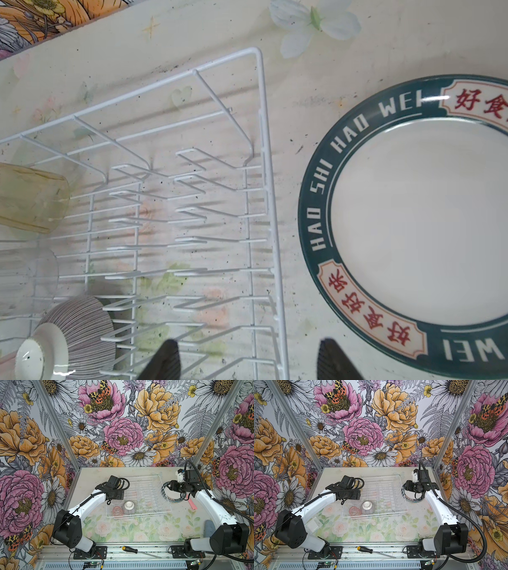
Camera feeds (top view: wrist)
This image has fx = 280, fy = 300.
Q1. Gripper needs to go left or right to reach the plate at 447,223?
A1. right

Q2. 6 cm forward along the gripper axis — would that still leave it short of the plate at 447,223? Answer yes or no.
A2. yes

